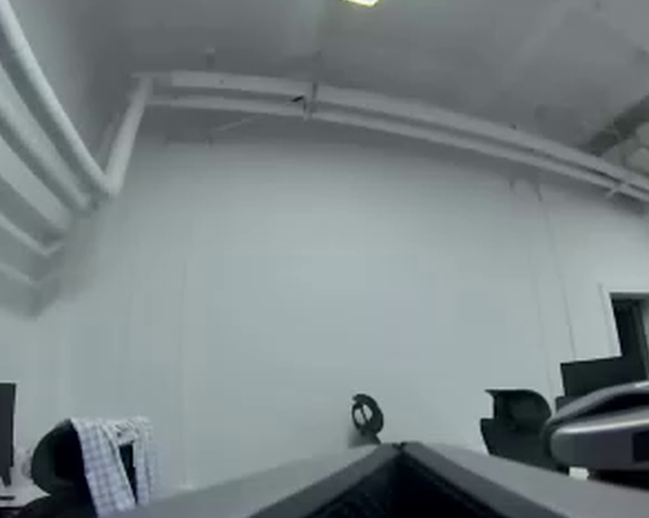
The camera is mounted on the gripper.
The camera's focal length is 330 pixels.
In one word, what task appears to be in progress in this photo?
Unclear
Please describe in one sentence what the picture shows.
The picture shows an upward-looking view of an indoor room with a plain pale wall, pipes running near the ceiling, dark chairs along the lower edge, and a checked cloth draped over one of them.
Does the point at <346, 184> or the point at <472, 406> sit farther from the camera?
the point at <346, 184>
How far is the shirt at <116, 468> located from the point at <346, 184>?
206cm
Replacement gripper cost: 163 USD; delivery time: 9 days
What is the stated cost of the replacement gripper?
163 USD
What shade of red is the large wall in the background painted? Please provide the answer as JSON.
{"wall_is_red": false, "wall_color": "white or pale grey"}
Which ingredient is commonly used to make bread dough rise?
Yeast
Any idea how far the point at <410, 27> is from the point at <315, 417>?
253cm
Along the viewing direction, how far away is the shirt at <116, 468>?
62cm
